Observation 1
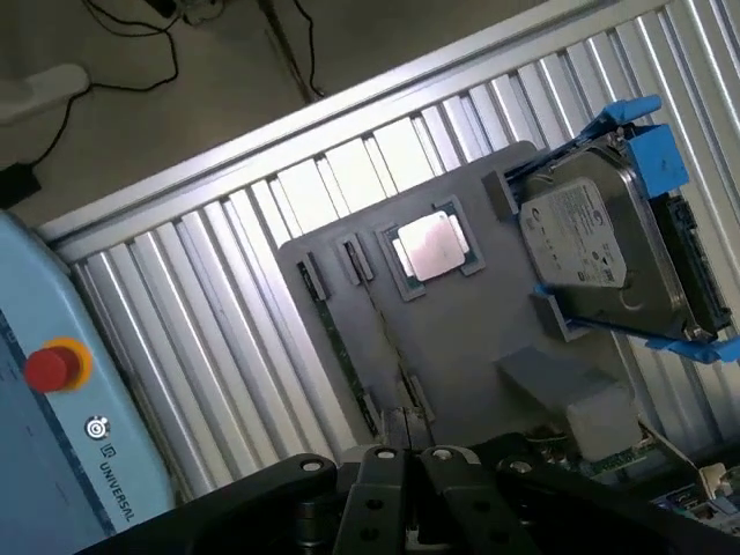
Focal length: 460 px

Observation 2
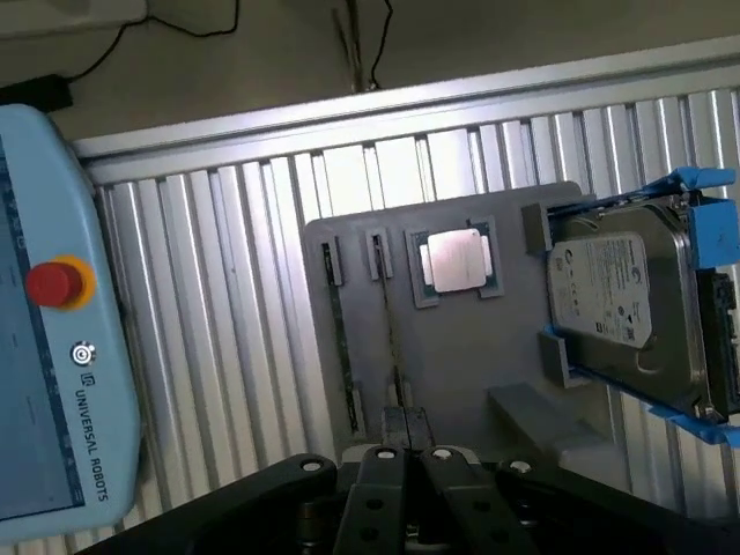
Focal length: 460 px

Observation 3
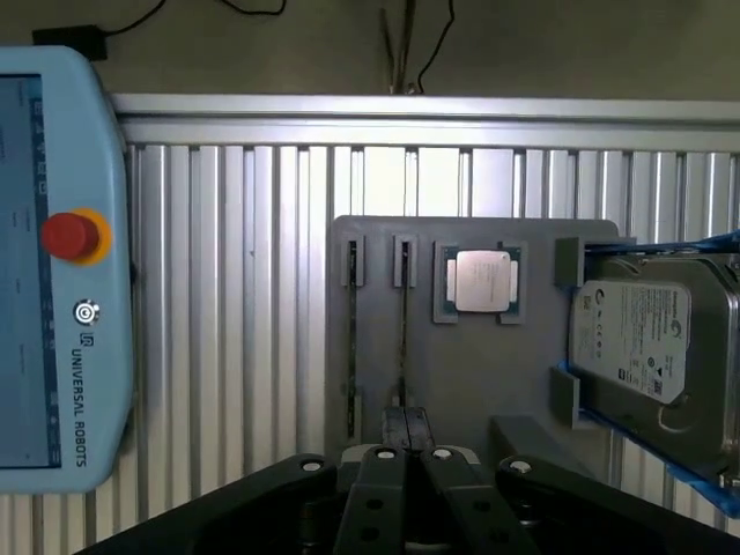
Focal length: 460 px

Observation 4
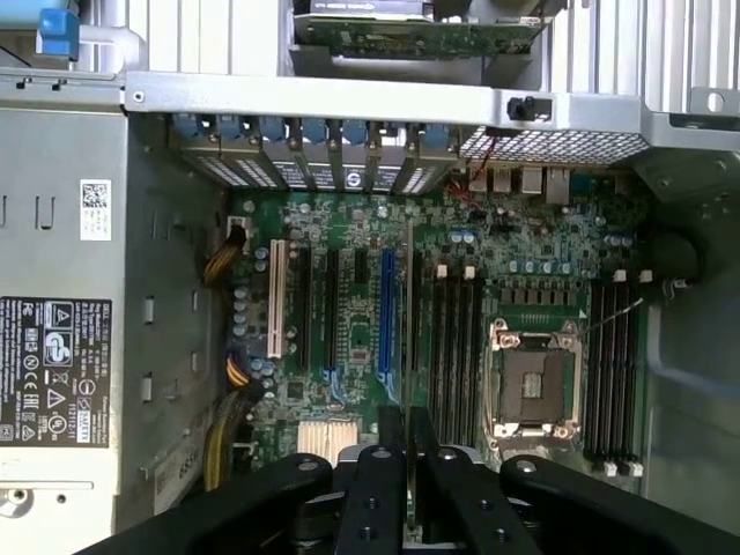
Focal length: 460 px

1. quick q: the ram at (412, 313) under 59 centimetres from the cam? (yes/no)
Yes
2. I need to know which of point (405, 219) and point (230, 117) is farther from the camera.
Point (405, 219)
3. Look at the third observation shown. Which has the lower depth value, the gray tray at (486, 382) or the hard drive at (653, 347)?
The hard drive
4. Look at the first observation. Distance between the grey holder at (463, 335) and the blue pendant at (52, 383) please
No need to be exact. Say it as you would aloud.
Twenty-eight centimetres
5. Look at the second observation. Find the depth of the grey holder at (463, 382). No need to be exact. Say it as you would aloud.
Thirty-four centimetres
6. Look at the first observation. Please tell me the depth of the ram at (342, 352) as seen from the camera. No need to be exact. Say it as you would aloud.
Thirty-four centimetres
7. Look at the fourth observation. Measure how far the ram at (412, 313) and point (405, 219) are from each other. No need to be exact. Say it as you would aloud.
Seven centimetres
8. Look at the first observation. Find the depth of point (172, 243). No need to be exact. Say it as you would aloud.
Thirty-five centimetres
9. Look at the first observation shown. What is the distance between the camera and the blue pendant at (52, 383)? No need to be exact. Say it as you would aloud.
Twenty-nine centimetres
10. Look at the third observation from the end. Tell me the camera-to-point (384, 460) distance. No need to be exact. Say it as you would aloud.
Eleven centimetres
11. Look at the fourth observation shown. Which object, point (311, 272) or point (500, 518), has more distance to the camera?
Point (311, 272)
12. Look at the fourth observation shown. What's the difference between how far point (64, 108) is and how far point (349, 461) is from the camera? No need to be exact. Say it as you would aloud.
Eight centimetres
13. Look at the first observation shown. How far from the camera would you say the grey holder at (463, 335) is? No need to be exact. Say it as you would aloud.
Thirty-four centimetres
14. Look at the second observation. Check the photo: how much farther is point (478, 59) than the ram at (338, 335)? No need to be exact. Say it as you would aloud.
Eighty-one centimetres
